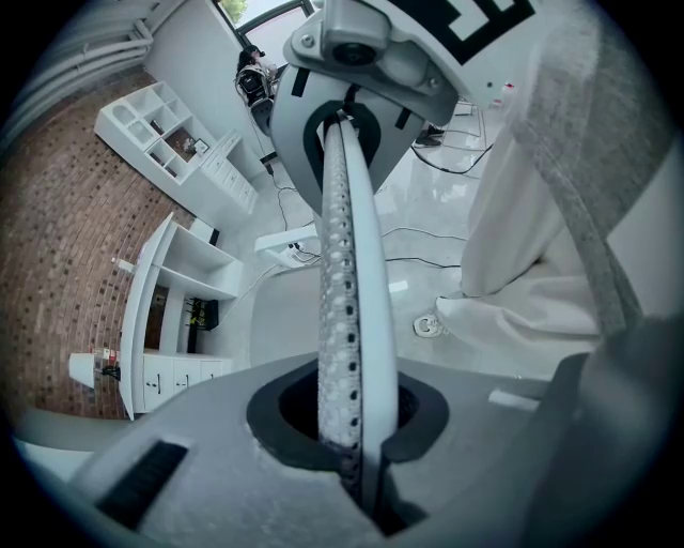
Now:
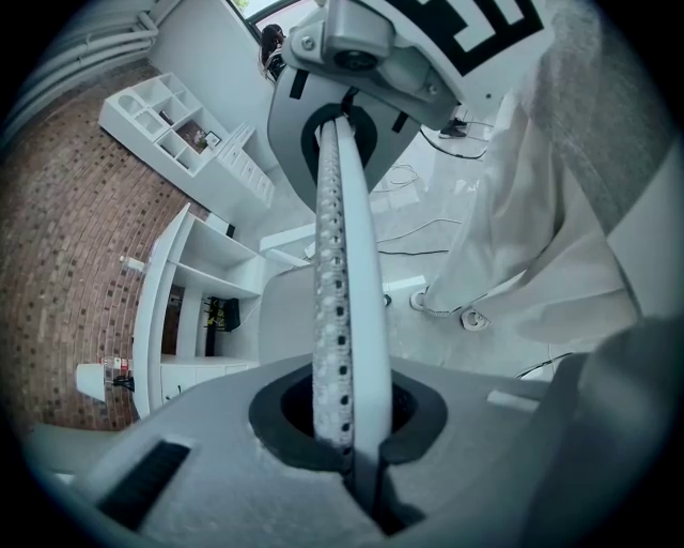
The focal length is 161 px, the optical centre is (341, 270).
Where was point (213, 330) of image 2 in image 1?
[195, 328]
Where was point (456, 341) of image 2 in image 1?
[408, 347]
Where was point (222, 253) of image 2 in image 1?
[203, 257]
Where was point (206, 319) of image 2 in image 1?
[189, 318]
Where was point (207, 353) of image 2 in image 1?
[189, 350]
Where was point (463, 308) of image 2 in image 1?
[416, 314]
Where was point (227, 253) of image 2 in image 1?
[207, 257]
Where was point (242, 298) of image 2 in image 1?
[221, 299]
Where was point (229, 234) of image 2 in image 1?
[212, 239]
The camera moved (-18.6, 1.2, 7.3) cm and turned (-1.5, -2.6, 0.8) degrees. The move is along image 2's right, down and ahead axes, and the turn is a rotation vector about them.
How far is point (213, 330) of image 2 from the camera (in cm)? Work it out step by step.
Match in image 1: (195, 328)
Lens distortion: too large to triangulate
Estimated depth ≈ 124.8 cm
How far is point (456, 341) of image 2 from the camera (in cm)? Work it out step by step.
Match in image 1: (408, 347)
Lens distortion: too large to triangulate
Estimated depth ≈ 65.1 cm
